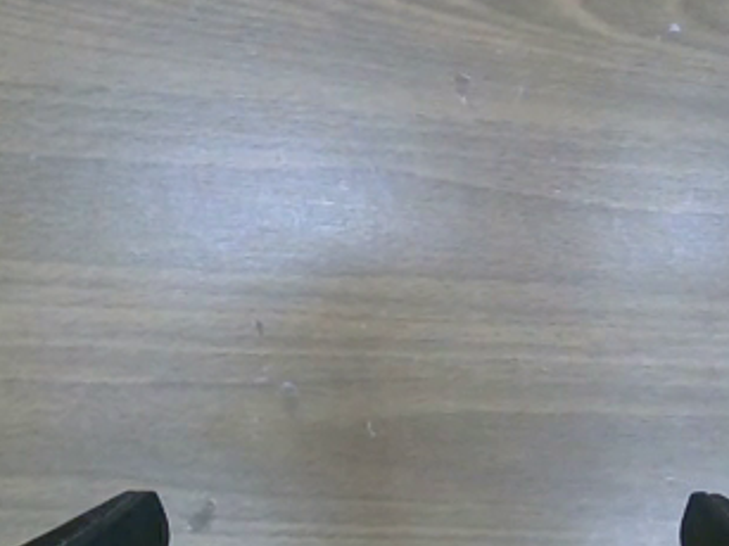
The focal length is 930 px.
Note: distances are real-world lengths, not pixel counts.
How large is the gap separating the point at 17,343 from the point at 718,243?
8.79 inches

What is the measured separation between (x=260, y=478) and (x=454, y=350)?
0.074 meters

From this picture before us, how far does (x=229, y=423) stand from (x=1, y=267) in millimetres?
82

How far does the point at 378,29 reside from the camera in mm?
296

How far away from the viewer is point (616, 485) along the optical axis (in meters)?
0.299

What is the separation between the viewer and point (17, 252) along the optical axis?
0.292 meters

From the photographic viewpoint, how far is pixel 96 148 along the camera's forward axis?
0.962ft

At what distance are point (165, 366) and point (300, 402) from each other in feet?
0.141

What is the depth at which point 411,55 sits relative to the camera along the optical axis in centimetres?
29.6

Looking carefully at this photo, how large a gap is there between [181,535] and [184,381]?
0.049 meters

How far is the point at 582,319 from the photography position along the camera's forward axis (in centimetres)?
29.8

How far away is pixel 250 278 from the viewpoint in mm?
295

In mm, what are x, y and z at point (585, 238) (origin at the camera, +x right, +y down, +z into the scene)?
(71, -11, 298)

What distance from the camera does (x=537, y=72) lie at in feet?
0.976

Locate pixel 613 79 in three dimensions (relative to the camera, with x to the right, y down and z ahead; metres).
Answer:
(0.079, -0.061, 0.298)

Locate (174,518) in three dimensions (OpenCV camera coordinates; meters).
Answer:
(-0.060, 0.078, 0.294)

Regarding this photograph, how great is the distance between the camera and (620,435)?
0.981 feet

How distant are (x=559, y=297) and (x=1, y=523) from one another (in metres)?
0.189
